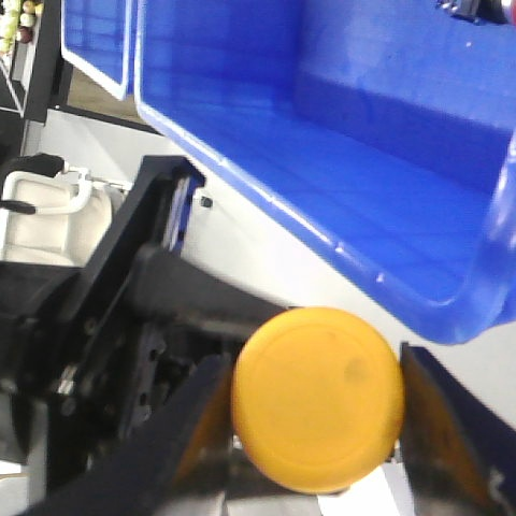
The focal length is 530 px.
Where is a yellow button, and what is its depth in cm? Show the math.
Position in the image: (317, 405)
Edge pixels: (318, 307), (318, 492)
Size in the image = 492 - 307 = 185 px
Actual size ≈ 3.8 cm
Distance = focal length * actual size / size in the image = 530 * 3.8 / 185 = 10.9 cm
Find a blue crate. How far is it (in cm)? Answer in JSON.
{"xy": [463, 163], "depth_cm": 37.1}
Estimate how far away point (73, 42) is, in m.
0.863
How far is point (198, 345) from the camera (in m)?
0.192
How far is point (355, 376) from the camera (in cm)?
11.3
